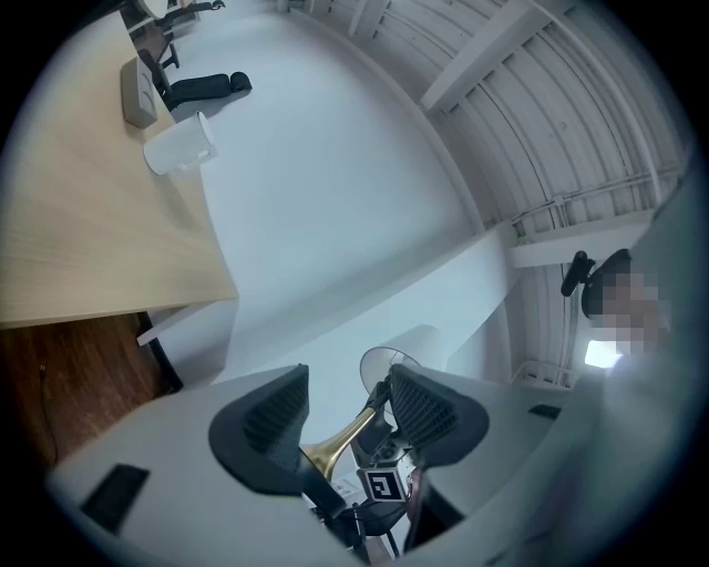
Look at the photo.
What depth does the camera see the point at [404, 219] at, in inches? 45.8in
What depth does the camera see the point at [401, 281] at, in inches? 39.7in
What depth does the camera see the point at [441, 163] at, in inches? 51.7in
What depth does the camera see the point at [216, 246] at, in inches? 30.4in
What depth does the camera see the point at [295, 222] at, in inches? 37.4in
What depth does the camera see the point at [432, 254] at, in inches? 48.3in
